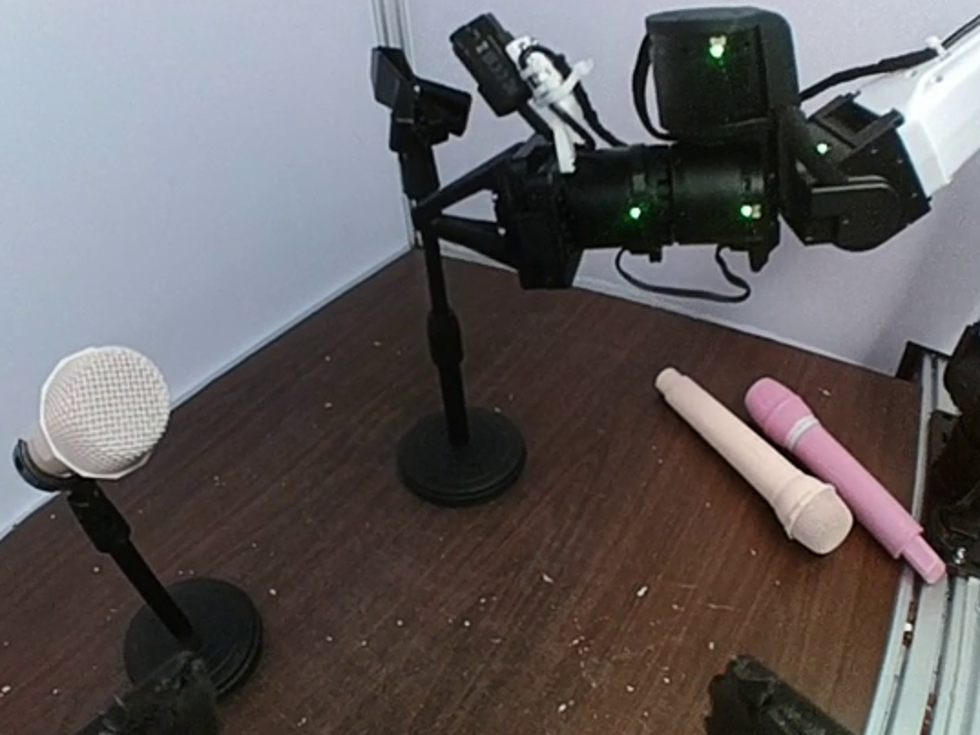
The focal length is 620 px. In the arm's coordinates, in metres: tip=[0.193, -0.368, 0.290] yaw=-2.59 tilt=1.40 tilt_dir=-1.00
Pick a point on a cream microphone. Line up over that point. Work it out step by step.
Cream microphone: at (813, 515)
Spot straight below the gripper: below the image
Gap right in the image ≈ 0.228 m
Gap up in the image ≈ 0.219 m
Image right, in the arm's axes = (cos(yaw), sin(yaw)) = (cos(-2.59), sin(-2.59)) = (-0.852, -0.524)
Image up, in the arm's axes = (-sin(yaw), cos(yaw)) = (0.524, -0.852)
Move = gap right × image right + gap up × image up = 0.228 × (-0.852, -0.524) + 0.219 × (0.524, -0.852) = (-0.080, -0.306) m
New position = tip + move = (0.193, -0.368) + (-0.080, -0.306) = (0.113, -0.674) m
Distance to move = √((-0.080)² + (-0.306)²) = 0.316 m
Already lined up (within 0.02 m)? 0.316 ≥ 0.02, so no
